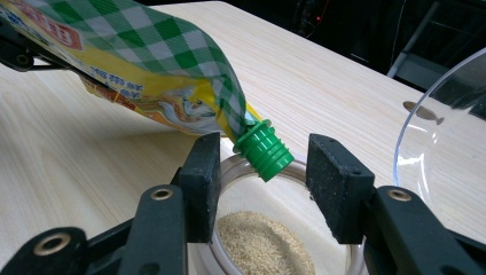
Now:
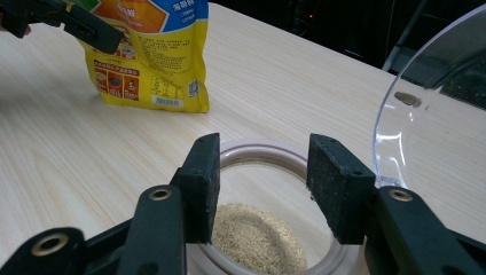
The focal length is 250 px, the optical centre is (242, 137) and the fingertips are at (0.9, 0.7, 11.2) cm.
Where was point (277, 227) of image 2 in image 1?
[287, 238]
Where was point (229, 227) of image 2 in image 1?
[240, 237]
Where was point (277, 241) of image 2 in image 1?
[288, 253]
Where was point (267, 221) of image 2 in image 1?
[277, 232]
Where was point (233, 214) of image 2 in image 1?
[243, 223]
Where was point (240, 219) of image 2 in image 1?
[250, 229]
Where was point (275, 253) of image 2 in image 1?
[286, 266]
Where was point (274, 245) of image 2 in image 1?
[285, 258]
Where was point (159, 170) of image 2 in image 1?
[167, 172]
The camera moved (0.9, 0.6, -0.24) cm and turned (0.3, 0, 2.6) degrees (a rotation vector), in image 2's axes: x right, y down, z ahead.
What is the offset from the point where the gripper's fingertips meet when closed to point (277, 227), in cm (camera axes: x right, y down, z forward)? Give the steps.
Same point in image 1: (287, 238)
Lens distortion: small
Without the rotation = (287, 238) rotated by (-0.3, 0, -2.6) degrees = (292, 237)
Disparity in x = 292 - 277 = 15 px
Pixels from centre = 292 - 242 = 50 px
Depth = (focal length * move right - pixels from centre * move ahead) / disparity = (250 * 0.9 - 50 * (-0.24)) / 15 = (225 - (-12)) / 15 = 237 / 15 = 15.8 cm
Right of the camera = (x - centre x) * depth / focal length = (277 - 242) * 15.8 / 250 = 2.2 cm
Down from the camera = (y - centre y) * depth / focal length = (227 - 137) * 15.8 / 250 = 5.7 cm
Offset = (right, down, depth) - fingertips = (2.2, 5.7, 15.8) - (0.9, 0.7, 11.2) = (1.3, 5.0, 4.6) cm
Between the fingers? no
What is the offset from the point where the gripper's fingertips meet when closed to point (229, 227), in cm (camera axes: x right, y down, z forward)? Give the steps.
Same point in image 1: (240, 237)
Lens distortion: small
Without the rotation = (240, 237) rotated by (-0.3, 0, -2.6) degrees = (245, 239)
Disparity in x = 245 - 229 = 16 px
Pixels from centre = 245 - 242 = 3 px
Depth = (focal length * move right - pixels from centre * move ahead) / disparity = (250 * 0.9 - 3 * (-0.24)) / 16 = (225 - (-0.72)) / 16 = 225.72 / 16 = 14.1 cm
Right of the camera = (x - centre x) * depth / focal length = (229 - 242) * 14.1 / 250 = -0.7 cm
Down from the camera = (y - centre y) * depth / focal length = (227 - 137) * 14.1 / 250 = 5.1 cm
Offset = (right, down, depth) - fingertips = (-0.7, 5.1, 14.1) - (0.9, 0.7, 11.2) = (-1.6, 4.4, 2.9) cm
Between the fingers? no
